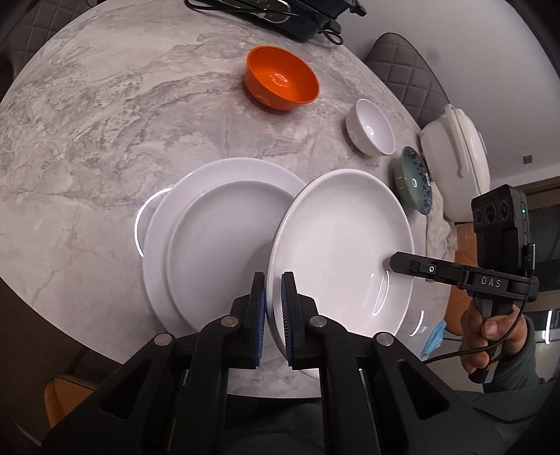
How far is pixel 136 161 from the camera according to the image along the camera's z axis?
190 millimetres

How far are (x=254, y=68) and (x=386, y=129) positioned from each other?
26.6cm

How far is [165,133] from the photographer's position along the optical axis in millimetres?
207

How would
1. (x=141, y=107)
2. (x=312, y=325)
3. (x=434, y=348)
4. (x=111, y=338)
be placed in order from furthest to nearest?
(x=434, y=348), (x=141, y=107), (x=111, y=338), (x=312, y=325)

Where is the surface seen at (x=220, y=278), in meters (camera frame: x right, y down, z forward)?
(-0.054, 0.055, 0.214)

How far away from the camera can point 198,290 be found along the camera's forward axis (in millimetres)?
199

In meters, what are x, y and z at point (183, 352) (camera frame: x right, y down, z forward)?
(-0.033, 0.046, 0.064)

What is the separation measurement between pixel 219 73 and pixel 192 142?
0.126 meters

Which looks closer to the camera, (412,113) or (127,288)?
(127,288)

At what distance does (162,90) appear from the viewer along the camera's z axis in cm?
20.7

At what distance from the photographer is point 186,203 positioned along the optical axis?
193mm

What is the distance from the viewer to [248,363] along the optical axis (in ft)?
0.215

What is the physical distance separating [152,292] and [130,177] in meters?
0.118

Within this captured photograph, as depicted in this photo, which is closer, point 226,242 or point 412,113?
point 226,242

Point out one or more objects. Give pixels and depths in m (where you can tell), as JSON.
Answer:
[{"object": "marble table", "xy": [105, 122], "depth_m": 0.171}, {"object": "orange bowl", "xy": [282, 82], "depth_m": 0.281}, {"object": "small white bowl", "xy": [371, 127], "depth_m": 0.367}, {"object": "white cooker", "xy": [455, 161]}, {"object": "deep white plate", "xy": [341, 245], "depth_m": 0.166}, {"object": "blue-patterned bowl", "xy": [415, 185], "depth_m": 0.423}]

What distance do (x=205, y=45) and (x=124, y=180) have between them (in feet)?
0.812

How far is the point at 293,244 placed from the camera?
0.468 feet

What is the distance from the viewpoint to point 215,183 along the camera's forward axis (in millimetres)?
209
